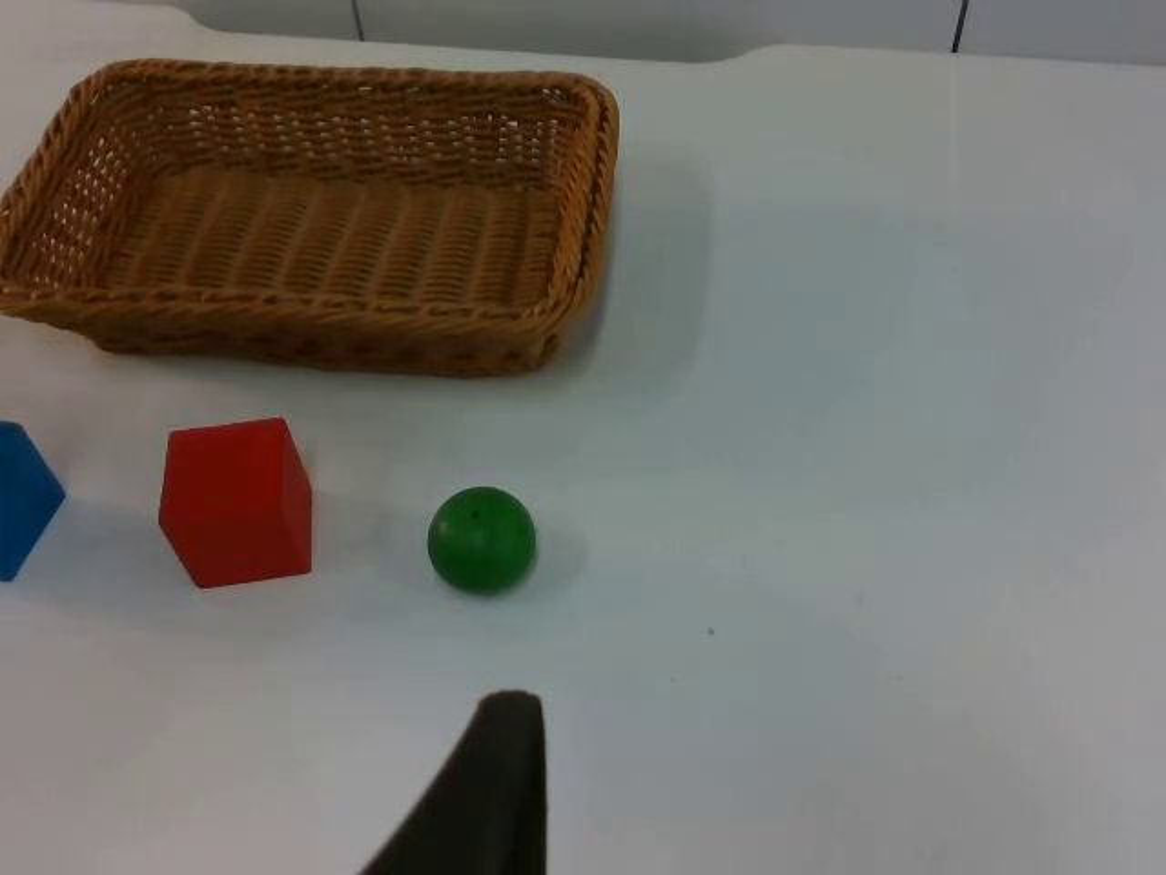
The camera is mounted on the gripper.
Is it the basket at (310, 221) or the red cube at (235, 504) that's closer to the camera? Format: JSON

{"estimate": "red cube"}

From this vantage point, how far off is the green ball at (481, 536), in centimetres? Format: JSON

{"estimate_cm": 43.7}

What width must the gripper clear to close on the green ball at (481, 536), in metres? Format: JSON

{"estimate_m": 0.044}

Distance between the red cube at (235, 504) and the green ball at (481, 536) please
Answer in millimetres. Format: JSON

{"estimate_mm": 96}

